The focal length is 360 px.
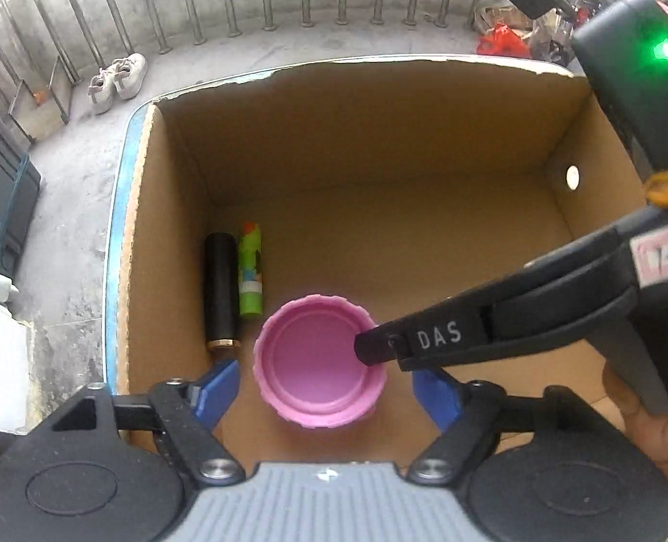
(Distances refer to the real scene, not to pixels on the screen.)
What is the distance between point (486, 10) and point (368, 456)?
1.64 meters

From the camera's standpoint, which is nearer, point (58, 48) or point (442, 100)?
point (442, 100)

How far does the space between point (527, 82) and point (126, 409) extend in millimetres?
280

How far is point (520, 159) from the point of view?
282mm

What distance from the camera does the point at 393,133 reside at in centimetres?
24.1

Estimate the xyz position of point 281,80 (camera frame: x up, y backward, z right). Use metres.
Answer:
(0.108, -0.185, -0.029)

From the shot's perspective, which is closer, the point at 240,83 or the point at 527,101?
the point at 240,83

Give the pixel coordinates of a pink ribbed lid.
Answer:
(318,366)

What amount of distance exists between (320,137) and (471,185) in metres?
0.14

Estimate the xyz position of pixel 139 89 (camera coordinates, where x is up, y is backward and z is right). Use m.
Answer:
(0.668, -1.062, -0.701)

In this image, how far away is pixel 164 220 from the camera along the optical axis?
0.18 meters

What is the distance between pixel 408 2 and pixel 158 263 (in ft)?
5.16

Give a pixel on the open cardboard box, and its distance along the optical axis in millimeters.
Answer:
[164,221], 176 millimeters

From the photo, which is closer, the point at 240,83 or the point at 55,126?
the point at 240,83

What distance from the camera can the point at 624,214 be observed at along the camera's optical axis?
0.678 feet

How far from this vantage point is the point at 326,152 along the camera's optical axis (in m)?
0.25

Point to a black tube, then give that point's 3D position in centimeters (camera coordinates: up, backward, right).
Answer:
(222,288), at (-1.2, -24.2, -7.7)

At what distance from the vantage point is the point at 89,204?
83.0 centimetres

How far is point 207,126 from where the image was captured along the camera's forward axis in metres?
0.20

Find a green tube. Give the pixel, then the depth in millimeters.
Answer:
(251, 276), 252 millimeters

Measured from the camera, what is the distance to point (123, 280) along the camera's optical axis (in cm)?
13.0

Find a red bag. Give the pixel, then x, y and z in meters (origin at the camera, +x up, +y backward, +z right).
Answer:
(502, 42), at (0.796, -0.976, 0.589)
